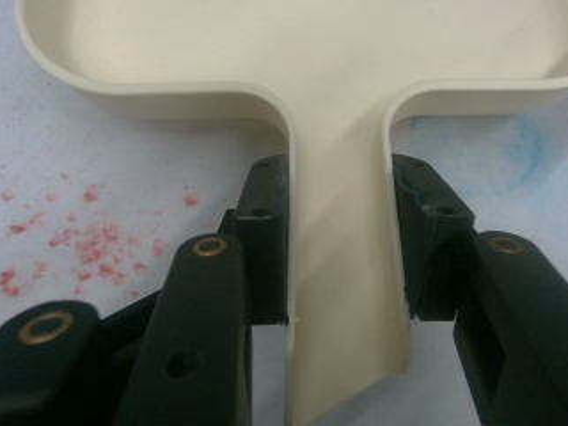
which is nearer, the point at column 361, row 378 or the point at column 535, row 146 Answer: the point at column 361, row 378
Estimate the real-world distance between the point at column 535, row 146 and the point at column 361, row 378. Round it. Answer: 10 cm
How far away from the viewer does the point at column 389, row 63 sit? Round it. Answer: 12 cm
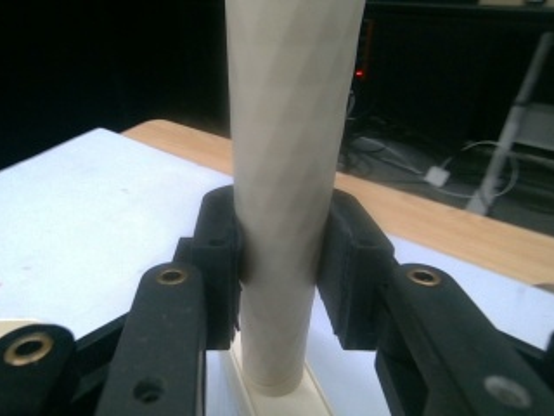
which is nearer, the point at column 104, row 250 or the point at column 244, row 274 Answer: the point at column 244, row 274
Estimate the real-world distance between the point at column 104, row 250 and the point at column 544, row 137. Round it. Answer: 153 cm
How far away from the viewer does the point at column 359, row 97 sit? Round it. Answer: 189 cm
